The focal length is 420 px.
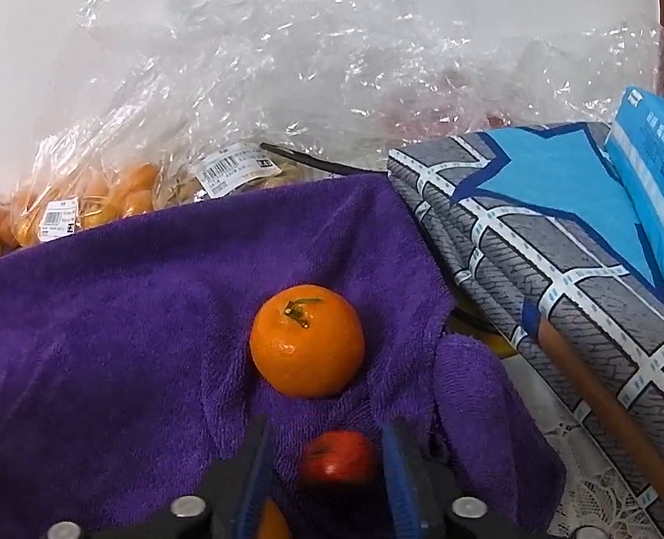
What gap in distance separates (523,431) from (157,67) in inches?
14.64

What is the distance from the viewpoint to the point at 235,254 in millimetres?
228

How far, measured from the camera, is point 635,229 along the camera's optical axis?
0.177 metres

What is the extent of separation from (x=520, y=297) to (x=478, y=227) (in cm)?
3.3

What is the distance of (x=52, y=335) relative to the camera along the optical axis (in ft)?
0.673

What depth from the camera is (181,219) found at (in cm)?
23.0

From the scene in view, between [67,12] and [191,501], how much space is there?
1.412ft

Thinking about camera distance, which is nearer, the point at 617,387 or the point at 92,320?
the point at 617,387

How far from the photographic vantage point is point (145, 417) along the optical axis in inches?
6.06

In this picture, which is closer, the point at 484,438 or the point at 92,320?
the point at 484,438

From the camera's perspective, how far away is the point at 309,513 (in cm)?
11.3

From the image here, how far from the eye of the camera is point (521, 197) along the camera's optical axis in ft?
0.584

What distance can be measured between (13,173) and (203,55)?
0.252 metres

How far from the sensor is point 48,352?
0.192 meters

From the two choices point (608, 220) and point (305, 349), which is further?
point (608, 220)

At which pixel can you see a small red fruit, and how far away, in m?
(339, 459), 0.101 m

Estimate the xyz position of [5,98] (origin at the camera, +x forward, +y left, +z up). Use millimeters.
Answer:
(312, 341, 197)

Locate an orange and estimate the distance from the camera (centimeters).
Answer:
(307, 341), 13.7 centimeters

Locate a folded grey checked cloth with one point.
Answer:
(658, 337)

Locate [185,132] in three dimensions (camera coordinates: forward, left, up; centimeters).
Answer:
(30.8, 11.6, 11.3)
